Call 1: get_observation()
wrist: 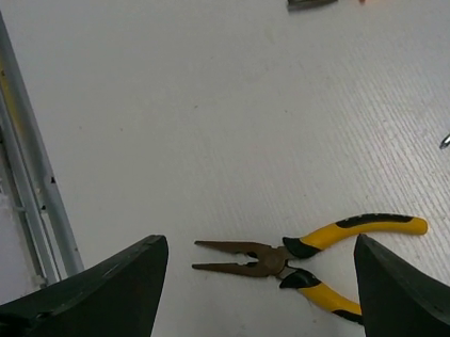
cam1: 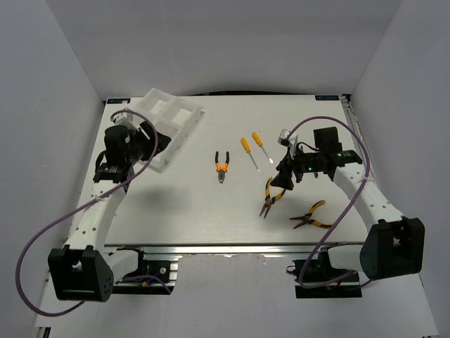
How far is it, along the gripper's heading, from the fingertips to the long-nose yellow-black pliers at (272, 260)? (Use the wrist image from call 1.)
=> 2.8 inches
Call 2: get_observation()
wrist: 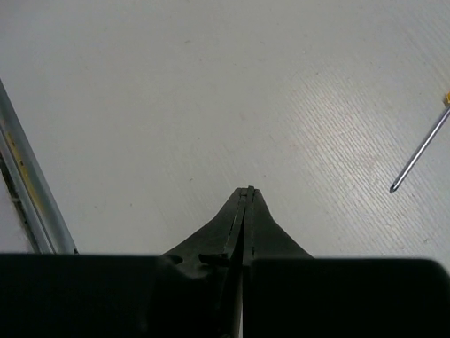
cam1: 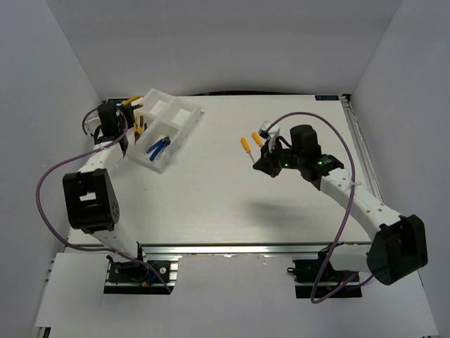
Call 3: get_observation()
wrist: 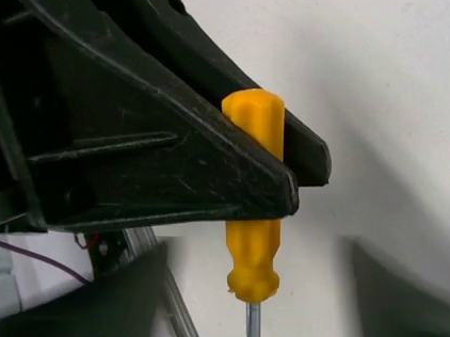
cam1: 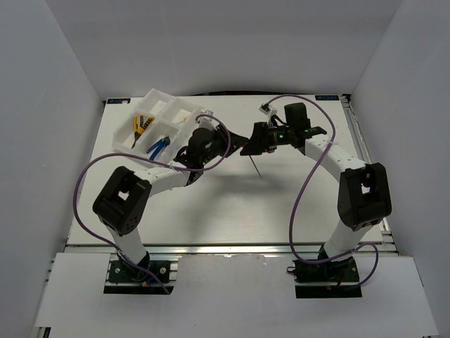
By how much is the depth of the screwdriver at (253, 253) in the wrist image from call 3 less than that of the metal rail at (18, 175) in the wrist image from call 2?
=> 9.9 inches
